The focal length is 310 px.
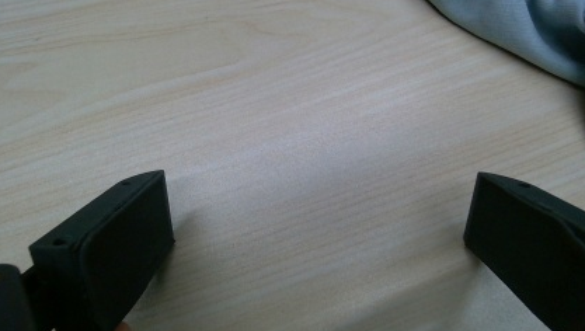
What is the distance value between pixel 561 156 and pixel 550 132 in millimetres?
10

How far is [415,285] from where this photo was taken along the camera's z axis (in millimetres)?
92

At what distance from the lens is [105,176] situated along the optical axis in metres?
0.107

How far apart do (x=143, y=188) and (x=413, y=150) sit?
0.090 meters

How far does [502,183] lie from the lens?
0.075 metres

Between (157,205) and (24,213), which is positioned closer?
(157,205)

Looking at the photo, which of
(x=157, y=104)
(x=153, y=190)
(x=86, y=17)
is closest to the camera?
(x=153, y=190)

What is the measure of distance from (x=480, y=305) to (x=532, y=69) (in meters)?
0.102

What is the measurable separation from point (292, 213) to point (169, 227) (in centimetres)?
3.8

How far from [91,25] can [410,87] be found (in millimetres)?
145

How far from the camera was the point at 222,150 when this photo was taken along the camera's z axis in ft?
0.365

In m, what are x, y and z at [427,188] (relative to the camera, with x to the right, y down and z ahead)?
(0.046, 0.008, 0.105)

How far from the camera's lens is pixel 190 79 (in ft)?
0.412

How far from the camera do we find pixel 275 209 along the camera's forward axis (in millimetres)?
102

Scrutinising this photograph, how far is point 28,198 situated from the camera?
103mm

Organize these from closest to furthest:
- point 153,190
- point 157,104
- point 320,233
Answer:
point 153,190 < point 320,233 < point 157,104

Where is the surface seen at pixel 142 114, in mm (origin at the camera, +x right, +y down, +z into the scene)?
(-58, -20, 118)

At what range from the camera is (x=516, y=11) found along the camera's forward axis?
13.0 cm

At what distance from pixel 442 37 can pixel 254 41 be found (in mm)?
84

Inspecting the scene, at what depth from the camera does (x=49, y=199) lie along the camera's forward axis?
10.3 cm

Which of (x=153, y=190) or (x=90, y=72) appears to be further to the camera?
(x=90, y=72)

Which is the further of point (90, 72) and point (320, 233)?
point (90, 72)

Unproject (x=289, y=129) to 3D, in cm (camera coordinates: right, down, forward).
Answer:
(-0.1, -1.3, 11.5)
